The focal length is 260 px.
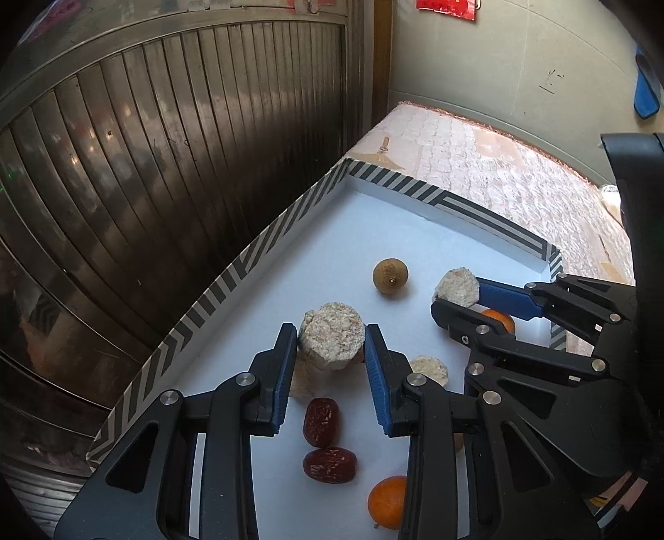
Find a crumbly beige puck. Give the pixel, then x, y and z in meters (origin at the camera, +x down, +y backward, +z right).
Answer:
(332, 339), at (0.031, -0.114, 0.002)

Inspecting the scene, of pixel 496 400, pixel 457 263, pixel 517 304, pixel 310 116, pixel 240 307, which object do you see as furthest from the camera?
pixel 310 116

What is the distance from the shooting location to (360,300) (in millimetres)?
176

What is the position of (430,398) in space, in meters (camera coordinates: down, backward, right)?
(0.039, -0.067, 0.032)

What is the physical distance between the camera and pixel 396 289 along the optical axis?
16.7 cm

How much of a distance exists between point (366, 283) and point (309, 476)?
134mm

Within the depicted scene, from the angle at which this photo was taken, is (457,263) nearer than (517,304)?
No

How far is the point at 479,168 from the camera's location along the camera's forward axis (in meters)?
0.30

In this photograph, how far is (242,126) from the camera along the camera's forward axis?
27.2 cm

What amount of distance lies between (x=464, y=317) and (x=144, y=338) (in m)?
0.30

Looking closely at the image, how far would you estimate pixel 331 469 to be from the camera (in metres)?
0.10

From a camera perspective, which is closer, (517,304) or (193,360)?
(517,304)

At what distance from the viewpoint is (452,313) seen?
0.13m

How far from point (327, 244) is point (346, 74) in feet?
1.54

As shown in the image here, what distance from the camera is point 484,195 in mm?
258

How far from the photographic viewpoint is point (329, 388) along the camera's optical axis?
14.0 centimetres

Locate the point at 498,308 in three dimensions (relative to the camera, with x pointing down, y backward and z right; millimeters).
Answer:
(24, -138, 110)

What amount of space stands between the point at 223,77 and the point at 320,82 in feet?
0.81
